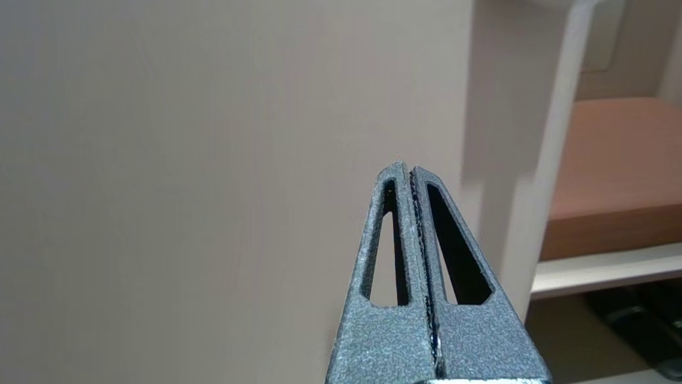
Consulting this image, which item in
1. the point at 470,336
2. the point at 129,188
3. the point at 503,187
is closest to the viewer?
the point at 470,336

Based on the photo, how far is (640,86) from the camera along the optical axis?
98.1cm

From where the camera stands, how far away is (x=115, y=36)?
0.286 metres

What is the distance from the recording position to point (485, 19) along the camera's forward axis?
31.3 cm

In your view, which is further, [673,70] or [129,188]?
[673,70]

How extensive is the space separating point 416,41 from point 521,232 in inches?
8.90

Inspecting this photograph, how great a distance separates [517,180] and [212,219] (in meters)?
0.275

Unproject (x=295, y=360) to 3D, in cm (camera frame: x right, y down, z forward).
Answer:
(-4.8, 18.1, 46.0)

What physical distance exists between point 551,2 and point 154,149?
29.8 centimetres

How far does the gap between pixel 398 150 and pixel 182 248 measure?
20.1cm

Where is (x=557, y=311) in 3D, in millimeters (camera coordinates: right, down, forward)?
(514, 284, 971)

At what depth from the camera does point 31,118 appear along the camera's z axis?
0.998ft

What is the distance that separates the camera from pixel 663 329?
879mm

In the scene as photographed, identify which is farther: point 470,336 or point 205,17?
point 205,17

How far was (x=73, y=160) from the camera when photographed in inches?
12.69

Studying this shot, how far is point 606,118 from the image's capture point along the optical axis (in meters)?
0.869

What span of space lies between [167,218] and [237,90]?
0.123 meters

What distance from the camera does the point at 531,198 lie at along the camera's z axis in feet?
1.317

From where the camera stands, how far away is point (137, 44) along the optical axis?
29.0cm

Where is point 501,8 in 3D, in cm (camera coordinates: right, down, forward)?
(12.0, -13.7, 31.0)

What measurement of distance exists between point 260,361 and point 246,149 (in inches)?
9.46

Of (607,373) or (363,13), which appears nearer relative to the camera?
(363,13)

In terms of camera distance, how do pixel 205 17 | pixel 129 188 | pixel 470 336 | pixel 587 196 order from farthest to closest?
pixel 587 196
pixel 129 188
pixel 205 17
pixel 470 336
